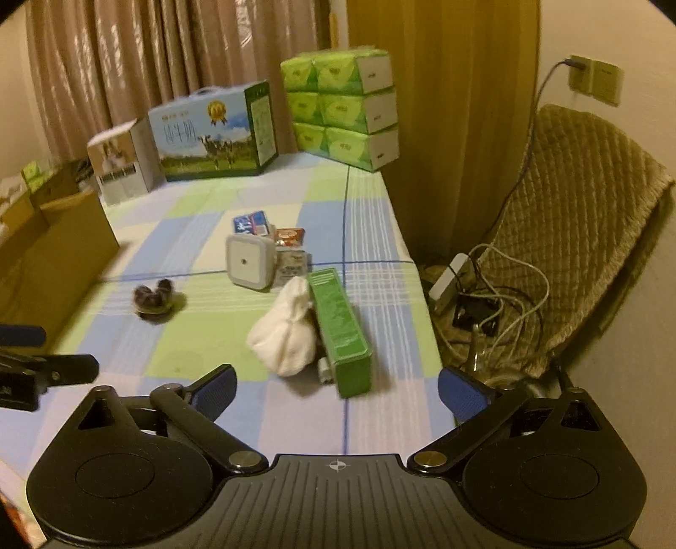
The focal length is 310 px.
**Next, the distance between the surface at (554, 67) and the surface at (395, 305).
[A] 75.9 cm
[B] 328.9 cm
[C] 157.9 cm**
A

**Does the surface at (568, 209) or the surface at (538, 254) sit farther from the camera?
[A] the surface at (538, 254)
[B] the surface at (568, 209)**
A

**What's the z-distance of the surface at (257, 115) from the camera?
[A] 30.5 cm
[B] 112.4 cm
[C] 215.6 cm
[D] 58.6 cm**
D

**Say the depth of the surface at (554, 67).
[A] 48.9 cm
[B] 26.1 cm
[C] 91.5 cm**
A

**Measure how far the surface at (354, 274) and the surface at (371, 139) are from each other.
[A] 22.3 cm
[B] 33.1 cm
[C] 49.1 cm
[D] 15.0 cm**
B

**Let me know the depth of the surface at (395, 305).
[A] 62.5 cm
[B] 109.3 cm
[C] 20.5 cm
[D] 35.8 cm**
D

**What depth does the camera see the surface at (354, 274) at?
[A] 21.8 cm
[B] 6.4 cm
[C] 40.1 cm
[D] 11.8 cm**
C

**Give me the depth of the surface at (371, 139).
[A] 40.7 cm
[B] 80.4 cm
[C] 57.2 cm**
C

